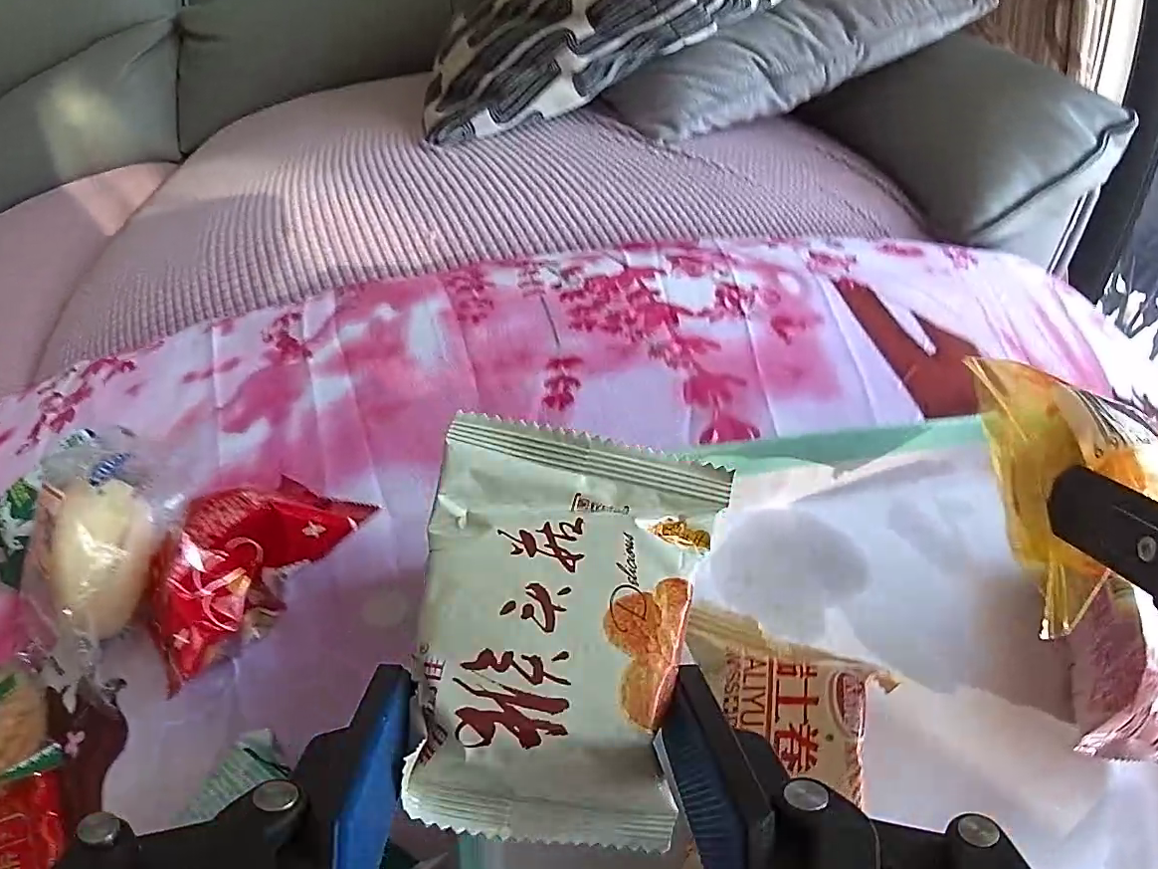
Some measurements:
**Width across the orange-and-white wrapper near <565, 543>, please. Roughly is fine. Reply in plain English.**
Probably around 49 mm.

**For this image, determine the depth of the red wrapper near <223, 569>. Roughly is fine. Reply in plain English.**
The red wrapper near <223, 569> sits about 160 mm away.

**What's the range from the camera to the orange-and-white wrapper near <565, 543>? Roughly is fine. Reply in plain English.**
Maybe 120 mm.

